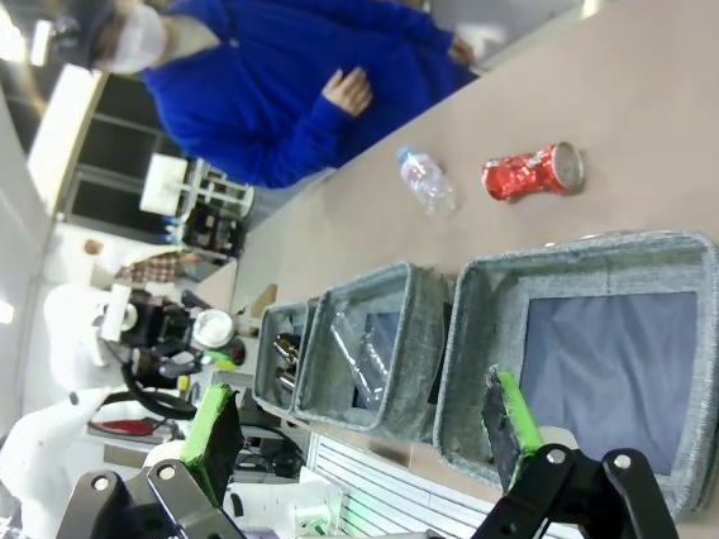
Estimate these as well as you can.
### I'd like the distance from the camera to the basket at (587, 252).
14.4 inches

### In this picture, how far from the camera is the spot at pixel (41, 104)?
158.4 inches

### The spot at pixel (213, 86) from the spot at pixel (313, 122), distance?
8.6 inches

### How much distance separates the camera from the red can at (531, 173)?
19.3 inches

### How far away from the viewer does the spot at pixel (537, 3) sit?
62.9 inches

